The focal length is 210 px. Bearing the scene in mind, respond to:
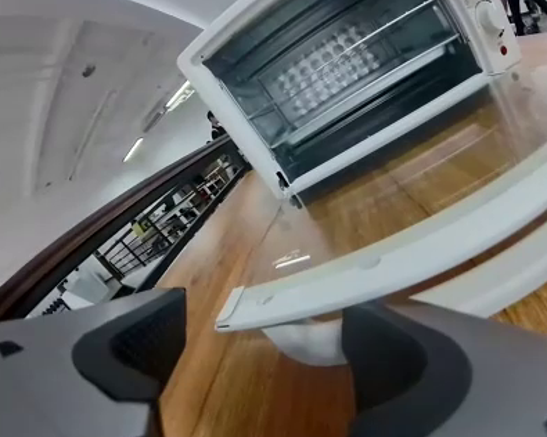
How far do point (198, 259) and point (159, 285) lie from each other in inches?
4.26

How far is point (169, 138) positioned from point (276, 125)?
5.786 metres

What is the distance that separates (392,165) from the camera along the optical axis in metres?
0.226

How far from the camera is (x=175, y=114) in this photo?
4.825 m

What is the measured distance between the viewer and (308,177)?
0.919 ft

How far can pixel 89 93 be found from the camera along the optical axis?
2526 millimetres

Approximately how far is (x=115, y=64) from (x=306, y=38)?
407.0 centimetres

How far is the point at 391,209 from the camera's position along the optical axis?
174mm

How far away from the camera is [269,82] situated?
41.2 centimetres

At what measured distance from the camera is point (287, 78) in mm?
402

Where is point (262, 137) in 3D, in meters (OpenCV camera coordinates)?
(-0.015, -0.110, 0.272)

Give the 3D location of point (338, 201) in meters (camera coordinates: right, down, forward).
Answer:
(0.078, -0.020, 0.247)

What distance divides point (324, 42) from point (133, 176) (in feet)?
20.662

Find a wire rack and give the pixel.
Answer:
(346,60)

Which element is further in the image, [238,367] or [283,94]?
[283,94]

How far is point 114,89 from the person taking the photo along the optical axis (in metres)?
2.950

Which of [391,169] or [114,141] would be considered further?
[114,141]

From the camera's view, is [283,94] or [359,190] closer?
[359,190]
